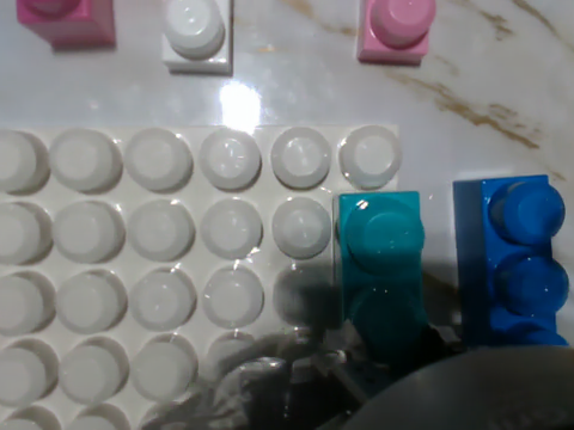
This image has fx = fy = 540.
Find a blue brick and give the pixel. <524, 258>
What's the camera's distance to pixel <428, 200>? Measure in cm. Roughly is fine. ~28 cm
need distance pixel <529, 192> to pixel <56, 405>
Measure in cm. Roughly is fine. ~23 cm
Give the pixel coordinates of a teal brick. <382, 258>
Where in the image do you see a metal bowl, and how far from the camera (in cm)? I can't tell, because I don't see any metal bowl.
